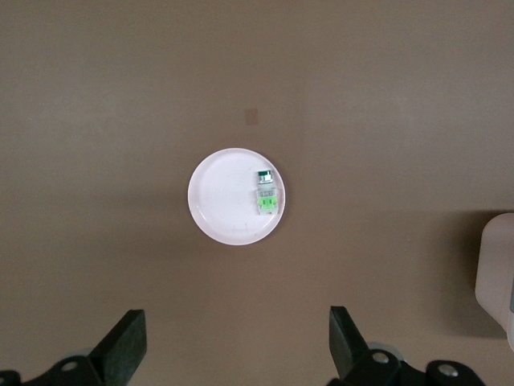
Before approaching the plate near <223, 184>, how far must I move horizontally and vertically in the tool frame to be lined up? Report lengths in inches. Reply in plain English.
The in-plane displacement from the gripper axis to the plate near <223, 184> amounts to 2.3 inches to the left and 1.8 inches up.
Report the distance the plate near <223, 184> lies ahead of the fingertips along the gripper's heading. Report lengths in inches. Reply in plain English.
Approx. 17.3 inches.
